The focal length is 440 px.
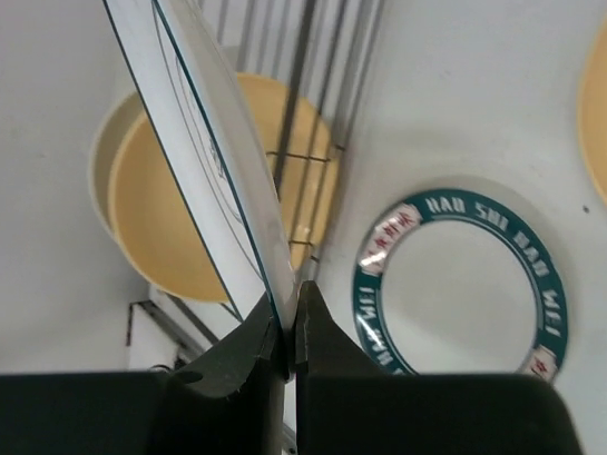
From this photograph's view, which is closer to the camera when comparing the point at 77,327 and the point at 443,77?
the point at 443,77

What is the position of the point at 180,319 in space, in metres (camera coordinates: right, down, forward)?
(-0.196, 0.149, 0.707)

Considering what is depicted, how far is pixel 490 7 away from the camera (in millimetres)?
309

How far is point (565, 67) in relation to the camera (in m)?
0.273

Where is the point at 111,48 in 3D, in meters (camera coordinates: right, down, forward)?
(-0.326, -0.305, 0.752)

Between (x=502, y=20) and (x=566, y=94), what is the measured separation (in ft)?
0.238

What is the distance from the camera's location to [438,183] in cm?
34.2

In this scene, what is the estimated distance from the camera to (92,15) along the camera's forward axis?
72.3 cm

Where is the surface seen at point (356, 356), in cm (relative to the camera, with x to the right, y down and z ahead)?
(1.0, 2.4, 8.3)

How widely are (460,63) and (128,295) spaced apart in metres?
0.754

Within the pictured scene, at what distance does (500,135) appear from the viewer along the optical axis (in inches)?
12.02

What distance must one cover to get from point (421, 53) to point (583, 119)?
0.479 ft

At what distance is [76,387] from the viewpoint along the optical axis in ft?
0.109

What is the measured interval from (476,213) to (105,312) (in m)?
0.752

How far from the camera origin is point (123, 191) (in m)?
0.325

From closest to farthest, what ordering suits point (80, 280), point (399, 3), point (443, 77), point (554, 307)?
point (554, 307), point (443, 77), point (399, 3), point (80, 280)

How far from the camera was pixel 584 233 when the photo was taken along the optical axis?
0.870ft

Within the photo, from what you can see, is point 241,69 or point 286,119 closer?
point 286,119

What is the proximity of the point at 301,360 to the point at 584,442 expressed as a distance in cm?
27.6

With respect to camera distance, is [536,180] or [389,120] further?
[389,120]

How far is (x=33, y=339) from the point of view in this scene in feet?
2.523

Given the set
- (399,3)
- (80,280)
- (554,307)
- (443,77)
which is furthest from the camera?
(80,280)
